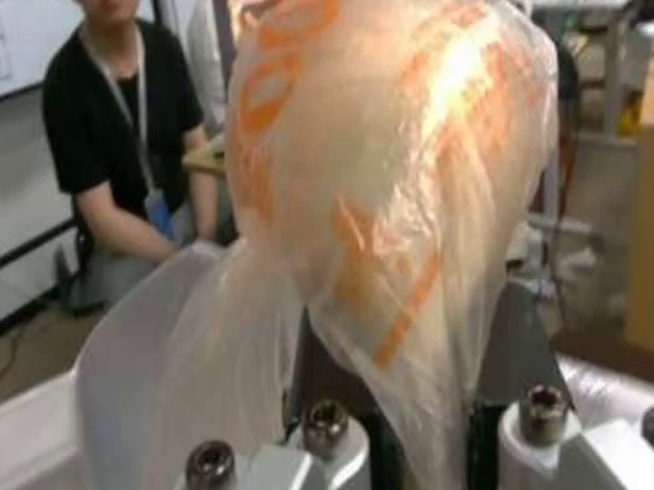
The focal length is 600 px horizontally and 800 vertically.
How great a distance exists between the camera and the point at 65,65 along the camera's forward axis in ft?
5.176

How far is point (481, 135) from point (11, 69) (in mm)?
2496

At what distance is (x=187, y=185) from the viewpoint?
5.933ft

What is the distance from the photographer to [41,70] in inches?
92.90

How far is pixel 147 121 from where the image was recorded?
1706 millimetres

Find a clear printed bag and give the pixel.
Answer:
[394, 157]

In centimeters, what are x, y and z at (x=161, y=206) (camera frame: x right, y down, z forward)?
(-46.4, -8.2, 170.9)

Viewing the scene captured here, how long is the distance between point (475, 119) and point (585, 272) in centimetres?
255.6

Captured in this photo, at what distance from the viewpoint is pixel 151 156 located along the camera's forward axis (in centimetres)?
172.2

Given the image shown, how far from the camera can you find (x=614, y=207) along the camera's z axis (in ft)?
9.319

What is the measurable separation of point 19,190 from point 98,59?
3.966 ft

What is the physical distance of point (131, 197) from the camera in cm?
169.2

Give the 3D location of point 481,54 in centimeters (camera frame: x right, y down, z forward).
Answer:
(3.1, -2.9, 11.7)

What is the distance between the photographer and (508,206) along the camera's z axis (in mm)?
114
